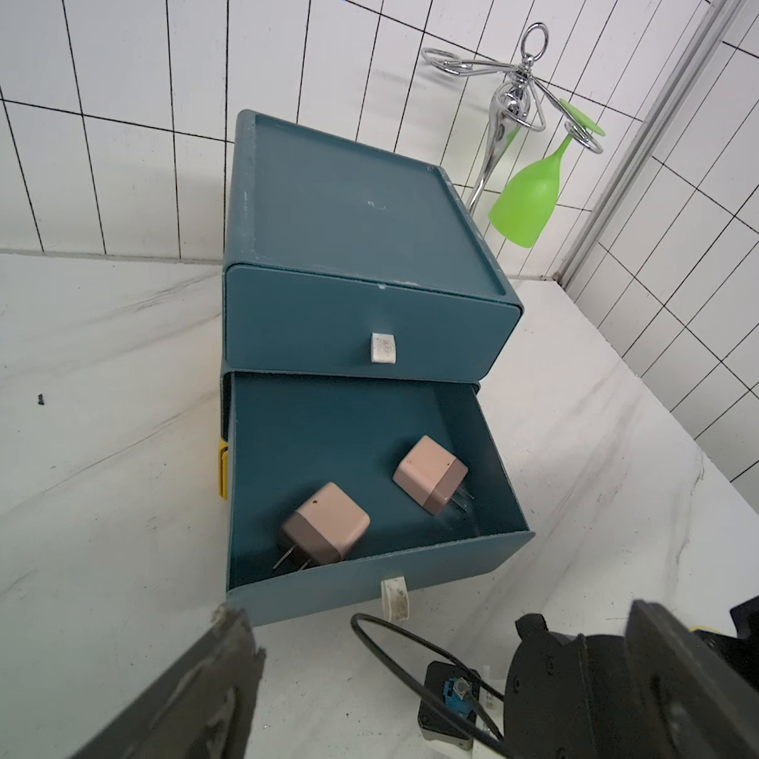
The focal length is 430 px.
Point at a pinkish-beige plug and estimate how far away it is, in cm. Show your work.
Pixel: (431, 472)
Opposite edges: (405, 455), (454, 493)
Size in pixels = sqrt((454 - 405)^2 + (493 - 455)^2) = 62 px
Physical size: about 4.9 cm
Depth = focal length * physical size / size in pixels = 430 * 4.9 / 62 = 34.0 cm
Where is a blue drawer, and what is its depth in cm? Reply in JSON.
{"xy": [359, 251], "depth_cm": 27.0}
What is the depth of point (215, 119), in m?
0.484
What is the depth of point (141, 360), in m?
0.415
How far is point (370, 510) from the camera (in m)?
0.334
